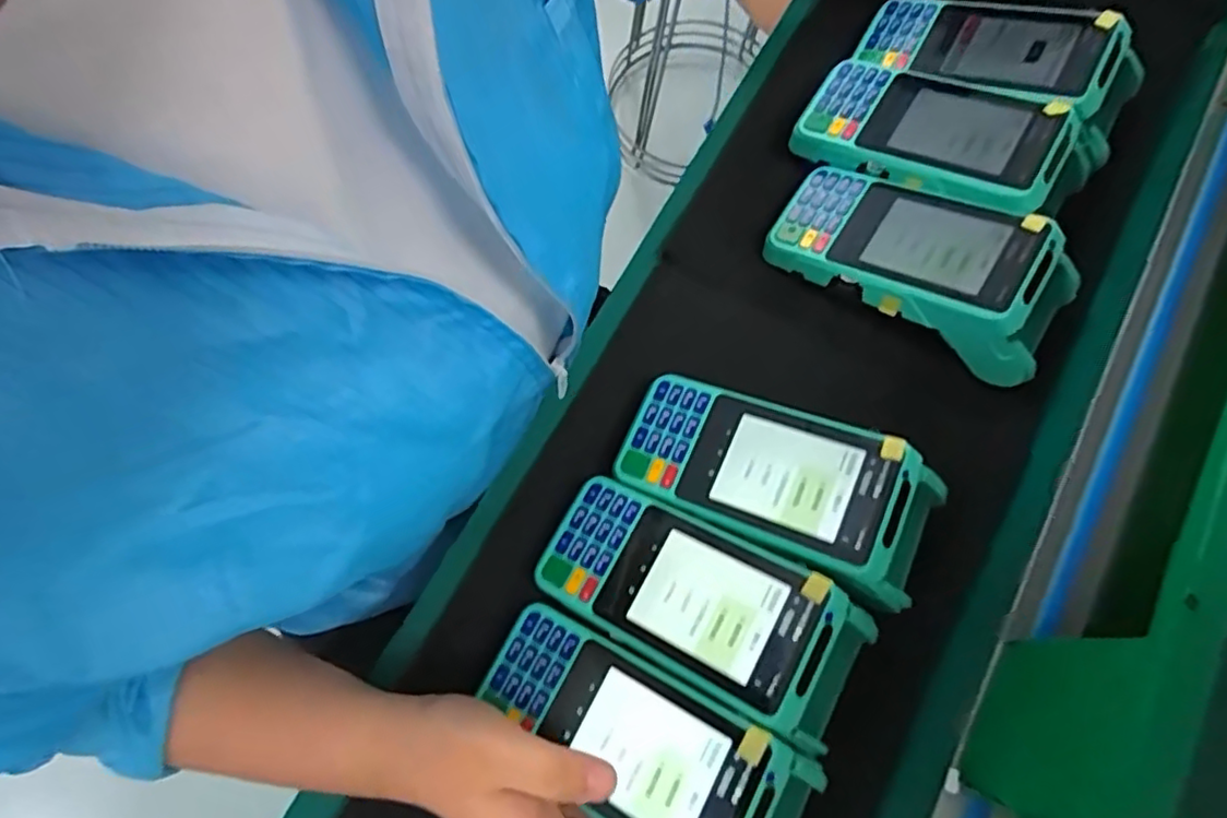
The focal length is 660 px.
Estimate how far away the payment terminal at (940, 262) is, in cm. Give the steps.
Edge pixels: (803, 180), (1052, 319)
Real size ≈ 17.5 cm
Size in pixels = √((1052 − 803)² + (319 − 180)²) = 285 px
Depth = focal length × real size / size in pixels = 660 × 17.5 / 285 = 40.5 cm
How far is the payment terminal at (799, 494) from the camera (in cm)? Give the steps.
Edge pixels: (642, 400), (920, 541)
Real size ≈ 17.6 cm
Size in pixels = √((920 − 642)² + (541 − 400)²) = 312 px
Depth = focal length × real size / size in pixels = 660 × 17.6 / 312 = 37.2 cm
